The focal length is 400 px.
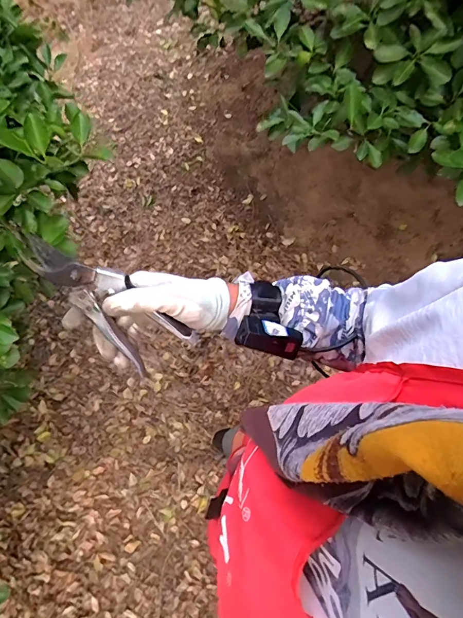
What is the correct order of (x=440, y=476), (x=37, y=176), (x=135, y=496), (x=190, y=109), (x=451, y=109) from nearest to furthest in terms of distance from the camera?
1. (x=440, y=476)
2. (x=37, y=176)
3. (x=451, y=109)
4. (x=135, y=496)
5. (x=190, y=109)

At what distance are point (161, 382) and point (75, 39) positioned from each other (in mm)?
1934

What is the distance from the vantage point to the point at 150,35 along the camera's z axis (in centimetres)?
222.5

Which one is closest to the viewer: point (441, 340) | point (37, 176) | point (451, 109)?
point (441, 340)

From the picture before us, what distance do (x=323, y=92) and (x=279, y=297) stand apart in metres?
0.35

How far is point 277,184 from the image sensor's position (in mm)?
1719

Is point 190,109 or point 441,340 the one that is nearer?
point 441,340

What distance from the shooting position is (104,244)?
1.72 metres

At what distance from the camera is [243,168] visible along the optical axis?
1775mm

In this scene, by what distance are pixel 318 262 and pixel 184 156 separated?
2.651 ft

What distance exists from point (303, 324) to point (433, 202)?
128.6 cm

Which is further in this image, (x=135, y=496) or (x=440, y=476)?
(x=135, y=496)

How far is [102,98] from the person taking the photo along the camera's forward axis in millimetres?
2044

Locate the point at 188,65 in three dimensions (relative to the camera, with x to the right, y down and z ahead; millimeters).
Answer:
(-219, -1242, 2058)

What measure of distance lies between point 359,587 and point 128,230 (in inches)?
66.07

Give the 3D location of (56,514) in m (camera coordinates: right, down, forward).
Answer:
(-0.530, 0.621, 1.221)

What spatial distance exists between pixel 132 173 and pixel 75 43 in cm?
92.1

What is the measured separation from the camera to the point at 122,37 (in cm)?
222.1

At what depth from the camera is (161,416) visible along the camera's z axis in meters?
1.42

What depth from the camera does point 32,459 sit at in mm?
1296

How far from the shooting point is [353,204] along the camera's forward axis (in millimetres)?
1608

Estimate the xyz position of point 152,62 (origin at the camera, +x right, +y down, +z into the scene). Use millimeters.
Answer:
(-420, -1301, 2134)

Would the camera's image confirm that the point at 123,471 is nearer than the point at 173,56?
Yes
